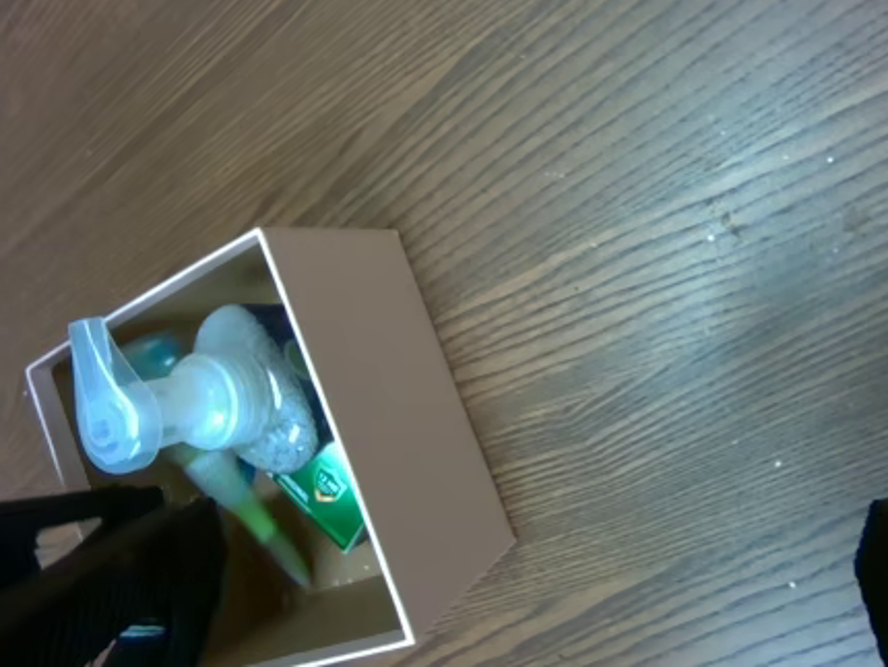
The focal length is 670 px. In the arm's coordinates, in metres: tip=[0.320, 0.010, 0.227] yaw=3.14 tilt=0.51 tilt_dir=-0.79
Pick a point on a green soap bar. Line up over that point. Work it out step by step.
Green soap bar: pixel (319, 484)
Where the gripper would land: (718, 333)
Offset right in the image ~ -0.212 m
Offset up in the image ~ -0.094 m
Image right, in the arm's axes = (cos(yaw), sin(yaw)) = (cos(3.14), sin(3.14)) = (-1.000, 0.002)
Image up, in the arm's axes = (-sin(yaw), cos(yaw)) = (-0.002, -1.000)
Move = offset right * image right + offset up * image up = -0.212 * (-1.000, 0.002) + (-0.094) * (-0.002, -1.000) = (0.212, 0.094) m
Goal = tip + move = (0.320, 0.010) + (0.212, 0.094) = (0.532, 0.104) m
Distance to move = sqrt(0.212**2 + 0.094**2) = 0.232 m
Lined up before the move (within 0.02 m)? 0.232 >= 0.02, so no
